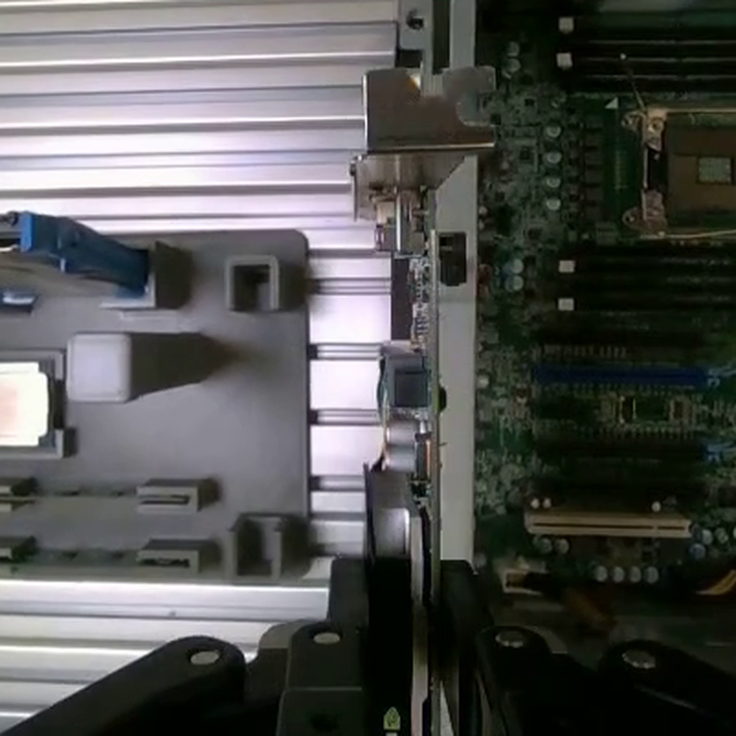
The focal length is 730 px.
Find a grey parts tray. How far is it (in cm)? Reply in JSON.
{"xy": [173, 474], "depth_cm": 43.4}
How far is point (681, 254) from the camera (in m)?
0.403
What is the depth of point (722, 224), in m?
0.402
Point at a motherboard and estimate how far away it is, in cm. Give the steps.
Position in the image: (707, 186)
Edge pixels: (704, 15), (704, 569)
Size in the image = 569 - 15 = 554 px
Physical size ~ 31.2 cm
Distance from the camera = focal length * physical size / size in the image = 730 * 31.2 / 554 = 41.1 cm
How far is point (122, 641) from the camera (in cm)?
43.5
